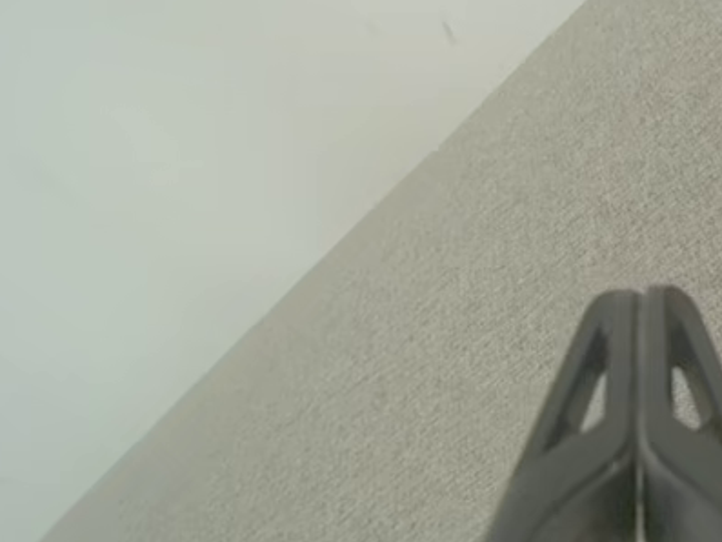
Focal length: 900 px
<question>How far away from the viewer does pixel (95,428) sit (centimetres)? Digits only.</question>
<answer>85.8</answer>
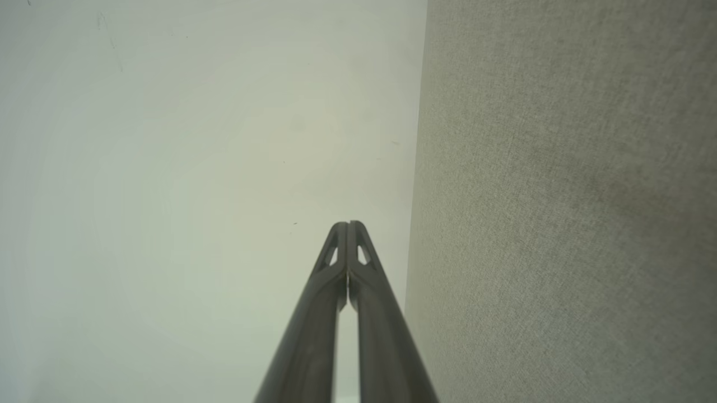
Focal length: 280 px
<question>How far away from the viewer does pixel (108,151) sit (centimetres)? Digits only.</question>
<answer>36.0</answer>
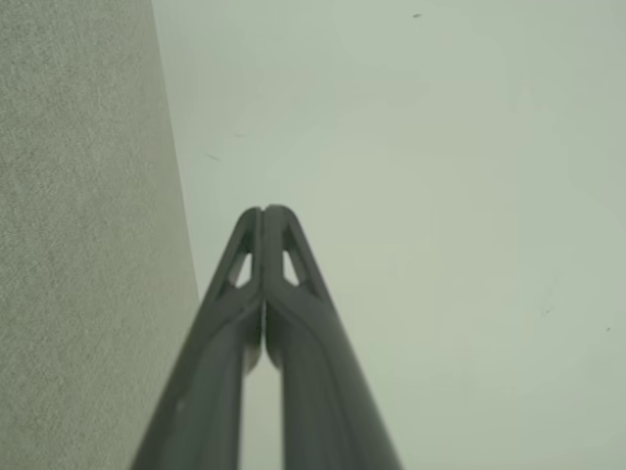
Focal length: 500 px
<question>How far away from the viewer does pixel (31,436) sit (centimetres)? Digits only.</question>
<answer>24.2</answer>
